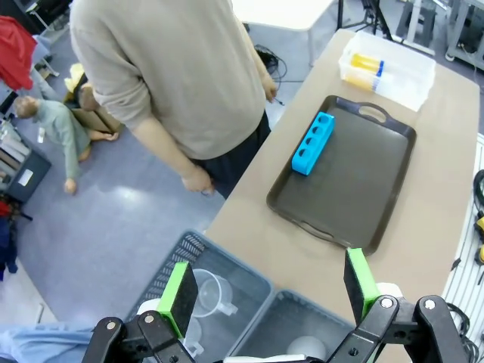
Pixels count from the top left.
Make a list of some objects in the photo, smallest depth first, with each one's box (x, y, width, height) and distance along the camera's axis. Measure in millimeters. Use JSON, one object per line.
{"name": "white round object", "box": [287, 336, 40, 24], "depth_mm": 482}
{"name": "clear plastic cup", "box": [193, 269, 44, 49], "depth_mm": 535}
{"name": "gray plastic basket", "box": [232, 290, 123, 69], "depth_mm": 557}
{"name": "clear plastic cup", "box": [182, 318, 22, 40], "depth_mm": 569}
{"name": "gray plastic basket", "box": [127, 231, 147, 132], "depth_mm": 594}
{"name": "dark brown tray", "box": [267, 96, 150, 159], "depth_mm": 640}
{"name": "blue block with holes", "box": [291, 112, 44, 63], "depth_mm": 659}
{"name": "yellow tube", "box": [351, 54, 30, 20], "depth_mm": 769}
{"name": "clear plastic container", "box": [339, 32, 97, 79], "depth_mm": 772}
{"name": "cardboard box", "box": [71, 108, 40, 25], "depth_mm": 1987}
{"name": "dark gray storage bin", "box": [6, 144, 45, 59], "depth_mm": 2067}
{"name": "cardboard box", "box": [95, 108, 29, 24], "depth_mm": 2070}

